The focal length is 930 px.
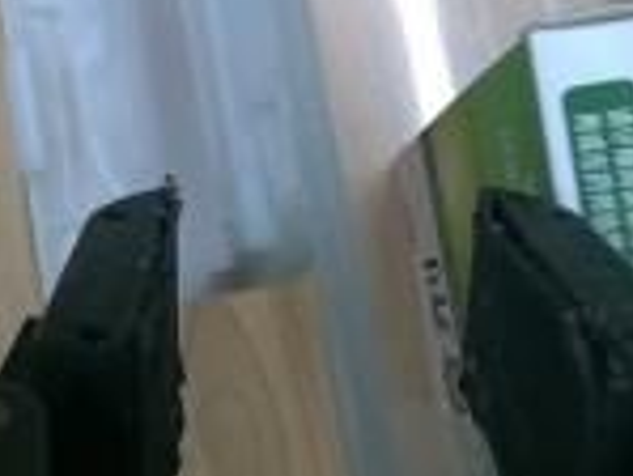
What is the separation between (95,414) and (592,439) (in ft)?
0.125

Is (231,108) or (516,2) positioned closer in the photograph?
(231,108)

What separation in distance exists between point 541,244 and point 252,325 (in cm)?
11.3

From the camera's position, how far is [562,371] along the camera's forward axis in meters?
0.076

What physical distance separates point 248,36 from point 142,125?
0.123 feet

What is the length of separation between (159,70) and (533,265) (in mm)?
67

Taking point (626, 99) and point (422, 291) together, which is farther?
point (422, 291)

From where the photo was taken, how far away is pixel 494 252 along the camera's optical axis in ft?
0.294

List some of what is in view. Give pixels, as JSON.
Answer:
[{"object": "wall", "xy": [350, 333]}]

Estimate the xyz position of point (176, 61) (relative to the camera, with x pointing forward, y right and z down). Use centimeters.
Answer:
(12.6, -1.9, -2.4)

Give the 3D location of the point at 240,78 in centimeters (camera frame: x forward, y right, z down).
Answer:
(9.9, -0.8, -1.7)

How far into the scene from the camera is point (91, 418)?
7.1 centimetres

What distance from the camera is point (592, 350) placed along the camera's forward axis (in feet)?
0.238

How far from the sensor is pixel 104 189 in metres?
0.137

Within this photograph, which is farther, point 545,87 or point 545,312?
point 545,87

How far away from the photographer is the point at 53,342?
0.070 meters

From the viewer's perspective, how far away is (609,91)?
0.103m

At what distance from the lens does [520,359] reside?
8.4 cm
